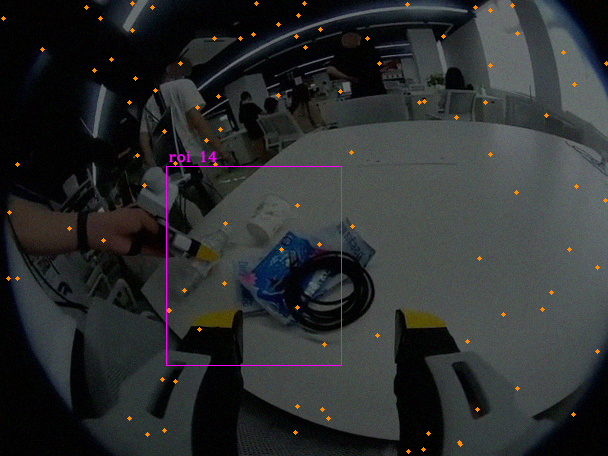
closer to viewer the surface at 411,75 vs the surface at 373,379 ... surface at 373,379
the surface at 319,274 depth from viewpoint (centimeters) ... 27
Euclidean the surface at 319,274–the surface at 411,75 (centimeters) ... 632
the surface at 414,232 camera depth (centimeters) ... 30
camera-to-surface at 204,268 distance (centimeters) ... 33
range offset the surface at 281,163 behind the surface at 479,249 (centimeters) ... 57
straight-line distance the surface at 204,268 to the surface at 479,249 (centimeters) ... 47
